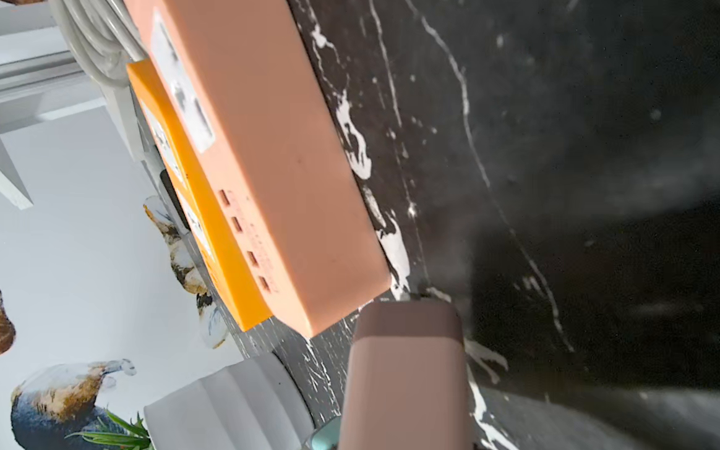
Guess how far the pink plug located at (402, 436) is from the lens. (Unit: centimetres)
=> The depth is 7.7 cm.
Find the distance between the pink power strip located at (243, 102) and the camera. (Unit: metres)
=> Maybe 0.116 m.
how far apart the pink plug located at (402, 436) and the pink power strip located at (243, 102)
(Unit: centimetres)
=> I get 8.7 cm.
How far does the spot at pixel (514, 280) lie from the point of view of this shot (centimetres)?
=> Somewhere near 8.4 cm.
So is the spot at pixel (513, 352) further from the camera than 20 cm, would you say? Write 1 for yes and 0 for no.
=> 0
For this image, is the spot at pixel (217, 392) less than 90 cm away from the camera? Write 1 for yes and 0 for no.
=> 1
